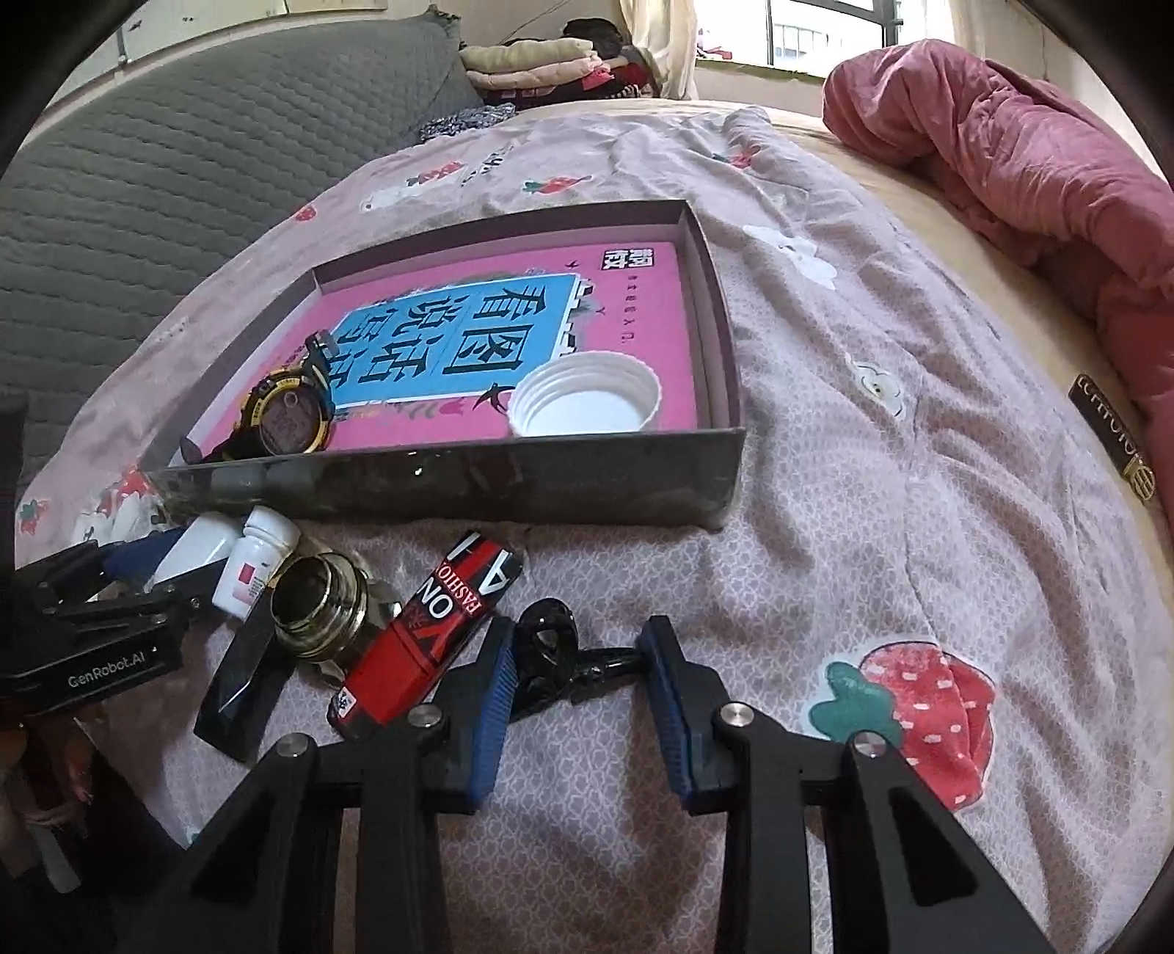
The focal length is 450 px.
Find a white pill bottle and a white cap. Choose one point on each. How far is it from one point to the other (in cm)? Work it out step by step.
White pill bottle: pixel (254, 562), depth ≈ 14.3 cm
White cap: pixel (588, 397), depth ≈ 15.3 cm
Offset across the image ≈ 14.5 cm
Depth offset = 15.3 - 14.3 = 1.0 cm
Total distance = √(offset across the image² + depth offset²) = √(14.5² + 1.0²) = 14.5 cm
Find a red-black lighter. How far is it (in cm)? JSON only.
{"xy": [434, 632], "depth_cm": 12.5}
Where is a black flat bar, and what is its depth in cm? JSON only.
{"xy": [239, 683], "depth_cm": 11.0}
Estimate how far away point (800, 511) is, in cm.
12.3
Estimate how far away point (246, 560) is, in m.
0.141
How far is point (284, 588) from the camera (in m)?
0.119
